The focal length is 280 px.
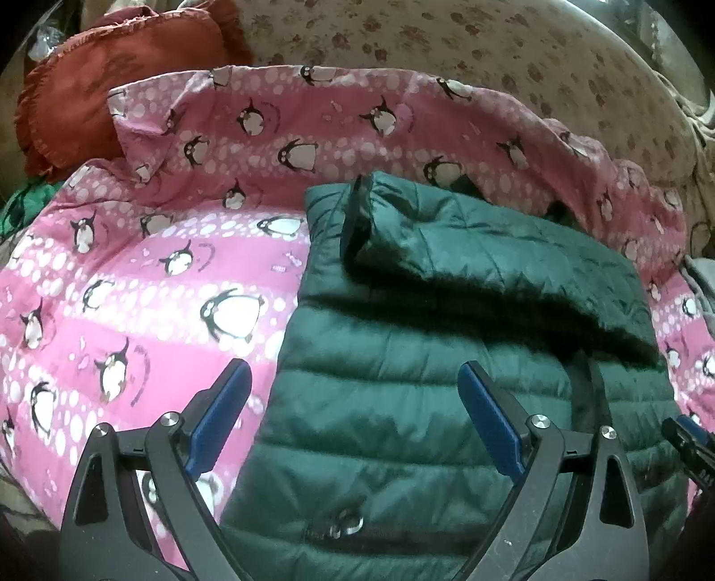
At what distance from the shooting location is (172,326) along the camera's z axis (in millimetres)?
182

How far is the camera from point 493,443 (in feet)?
0.241

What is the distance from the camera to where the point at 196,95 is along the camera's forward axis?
26.5 cm

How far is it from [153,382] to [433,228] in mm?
236

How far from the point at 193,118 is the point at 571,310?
0.492 m

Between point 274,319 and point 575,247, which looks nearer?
point 274,319

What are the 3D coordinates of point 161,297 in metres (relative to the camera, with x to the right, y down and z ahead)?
(-0.173, 0.004, 0.206)

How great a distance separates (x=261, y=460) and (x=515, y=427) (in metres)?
0.113

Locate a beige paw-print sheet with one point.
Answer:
[446,39]

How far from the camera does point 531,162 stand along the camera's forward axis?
11.20 inches

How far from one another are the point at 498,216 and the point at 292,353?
222 mm

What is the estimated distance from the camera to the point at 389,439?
122 millimetres

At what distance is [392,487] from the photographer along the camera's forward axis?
109mm

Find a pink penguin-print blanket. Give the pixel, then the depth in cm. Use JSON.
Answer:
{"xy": [133, 277], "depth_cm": 22.5}

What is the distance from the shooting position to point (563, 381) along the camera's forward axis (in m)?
0.148

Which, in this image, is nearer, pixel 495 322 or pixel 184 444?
pixel 184 444

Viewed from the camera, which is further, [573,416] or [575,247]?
[575,247]

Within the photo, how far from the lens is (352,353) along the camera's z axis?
0.503 ft

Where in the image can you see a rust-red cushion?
[113,76]

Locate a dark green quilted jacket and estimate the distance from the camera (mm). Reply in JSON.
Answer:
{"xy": [403, 401], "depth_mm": 136}

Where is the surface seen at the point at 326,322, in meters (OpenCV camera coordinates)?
(-0.017, 0.019, 0.168)
